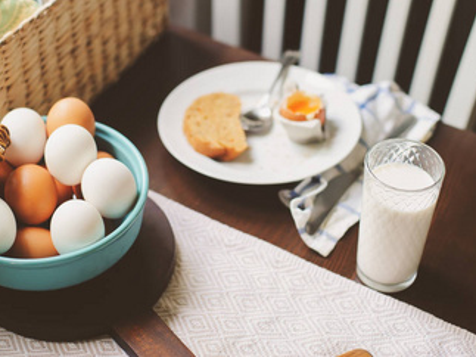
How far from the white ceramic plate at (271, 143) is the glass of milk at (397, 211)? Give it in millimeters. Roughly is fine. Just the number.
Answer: 227
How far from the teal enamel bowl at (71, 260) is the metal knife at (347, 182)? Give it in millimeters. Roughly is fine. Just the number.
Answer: 321
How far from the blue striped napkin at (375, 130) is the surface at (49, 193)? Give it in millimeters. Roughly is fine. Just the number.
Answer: 389
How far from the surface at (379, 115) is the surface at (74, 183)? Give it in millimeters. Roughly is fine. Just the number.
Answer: 379
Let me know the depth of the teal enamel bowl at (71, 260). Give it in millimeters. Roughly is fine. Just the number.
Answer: 868
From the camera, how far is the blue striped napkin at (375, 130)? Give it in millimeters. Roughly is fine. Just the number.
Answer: 1116
